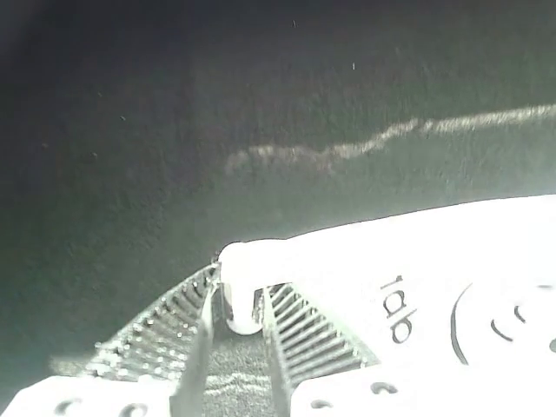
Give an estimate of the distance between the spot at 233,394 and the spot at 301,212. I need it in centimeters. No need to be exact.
10
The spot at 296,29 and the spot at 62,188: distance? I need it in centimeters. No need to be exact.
16
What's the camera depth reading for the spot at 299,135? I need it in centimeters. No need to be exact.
21
